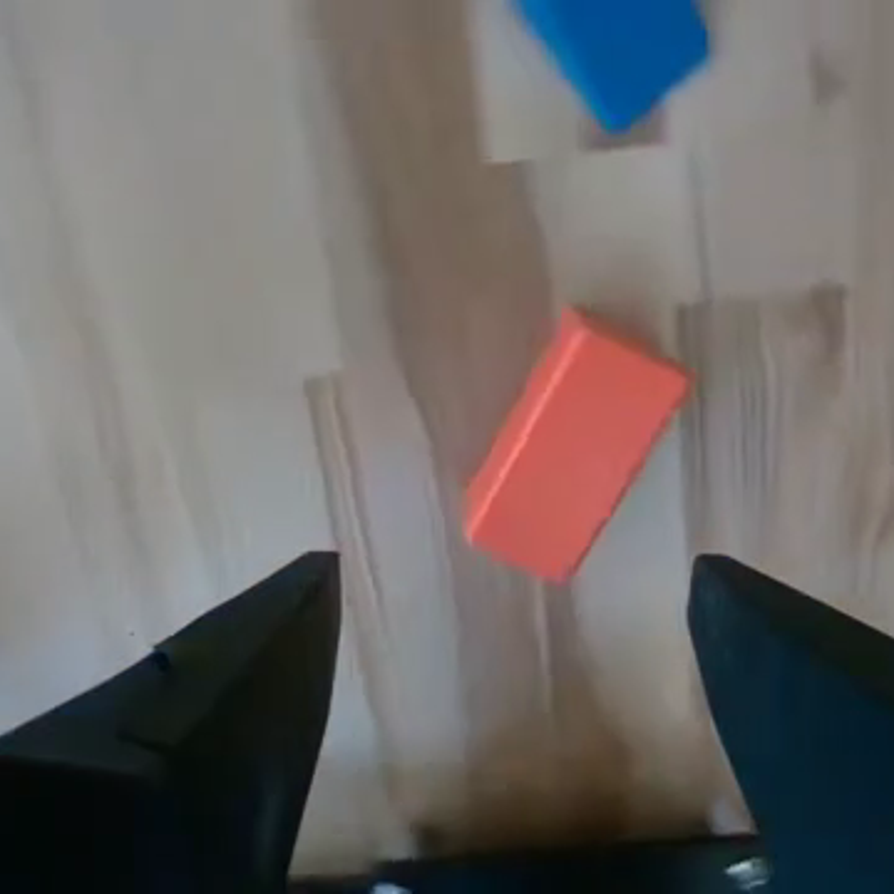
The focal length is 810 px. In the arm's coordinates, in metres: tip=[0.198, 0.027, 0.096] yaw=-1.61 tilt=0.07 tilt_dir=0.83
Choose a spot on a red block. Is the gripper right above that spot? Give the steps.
Red block: pixel (574, 445)
Where the gripper would land: (521, 423)
Error right in the picture: about 0.013 m
Error up in the picture: about -0.005 m
Picture right, in the arm's axes = (cos(yaw), sin(yaw)) = (cos(-1.61), sin(-1.61)) = (-0.039, -0.999)
Picture up, in the arm's axes = (-sin(yaw), cos(yaw)) = (0.999, -0.039)
Move = error right * picture right + error up * picture up = 0.013 * (-0.039, -0.999) + (-0.005) * (0.999, -0.039) = (-0.006, -0.013) m
Goal = tip + move = (0.198, 0.027) + (-0.006, -0.013) = (0.192, 0.014) m
Distance to move = sqrt((-0.006)^2 + (-0.013)^2) = 0.014 m
Lined up (within 0.02 m)? 0.014 < 0.02, so yes
